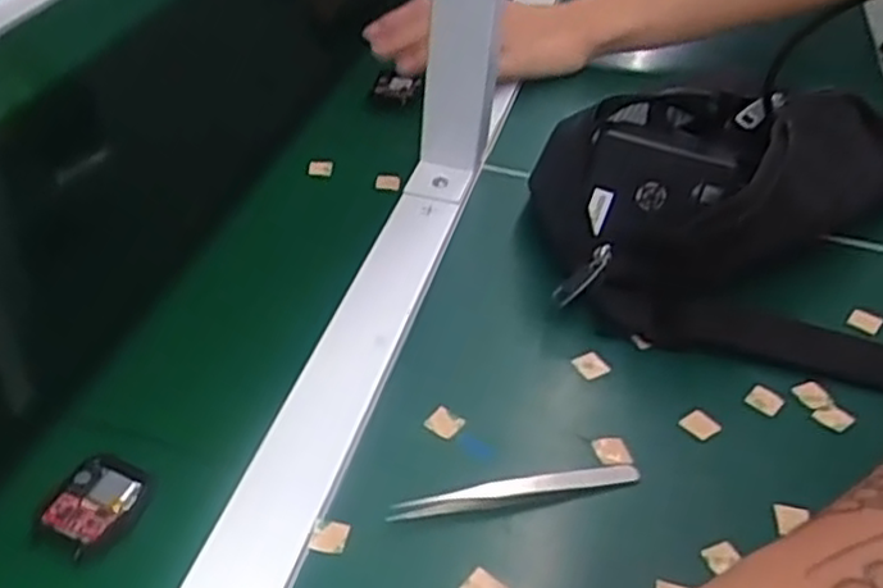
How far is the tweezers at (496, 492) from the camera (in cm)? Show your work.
Opposite edges: (388, 516), (639, 470)
True size across the view ≈ 11.4 cm
Size in pixels = sqrt((639 - 388)^2 + (516 - 470)^2) = 255 px
Focal length ≈ 870 px
Depth = focal length * true size / size in pixels = 870 * 11.4 / 255 = 38.9 cm
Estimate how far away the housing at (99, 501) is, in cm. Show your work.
Opposite edges: (147, 476), (73, 559)
True size across the view ≈ 4.8 cm
Size in pixels = sqrt((147 - 73)^2 + (559 - 476)^2) = 111 px
Depth = focal length * true size / size in pixels = 870 * 4.8 / 111 = 37.6 cm
